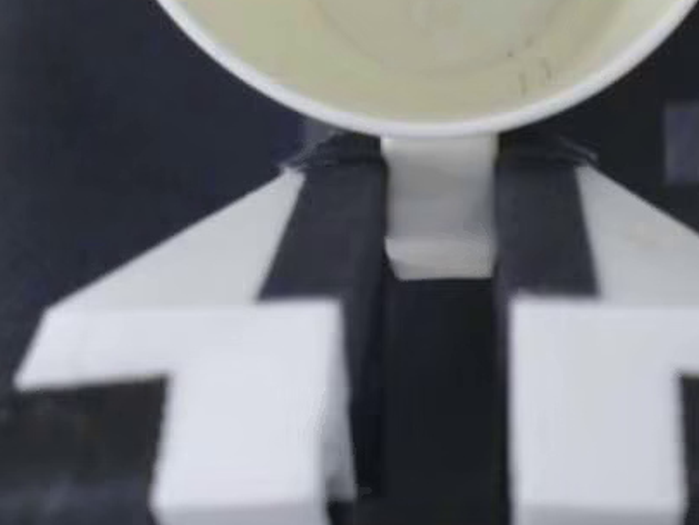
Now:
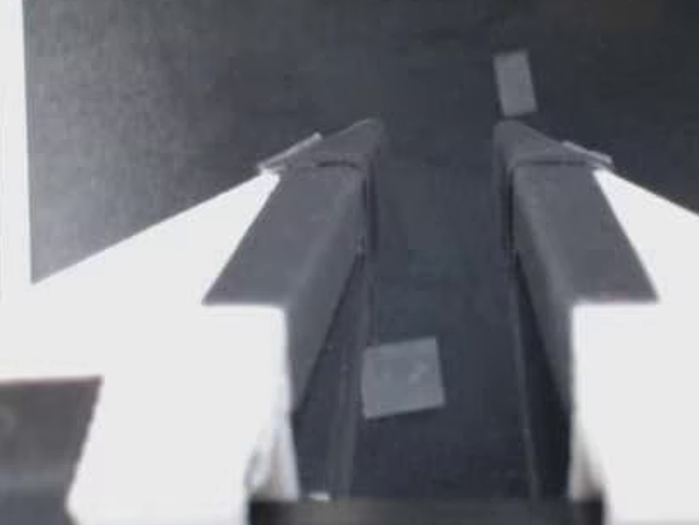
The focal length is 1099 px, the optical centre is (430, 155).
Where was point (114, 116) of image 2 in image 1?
out of view
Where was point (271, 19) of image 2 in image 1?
out of view
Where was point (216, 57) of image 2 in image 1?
out of view
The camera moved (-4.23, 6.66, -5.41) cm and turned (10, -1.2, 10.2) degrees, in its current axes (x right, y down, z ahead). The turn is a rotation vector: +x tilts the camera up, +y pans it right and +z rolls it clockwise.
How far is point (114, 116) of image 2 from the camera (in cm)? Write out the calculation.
In image 1: out of view, so can't triangulate
Depth ~ 33.4 cm
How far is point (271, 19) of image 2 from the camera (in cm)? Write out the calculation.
In image 1: out of view, so can't triangulate
Depth ~ 33.8 cm
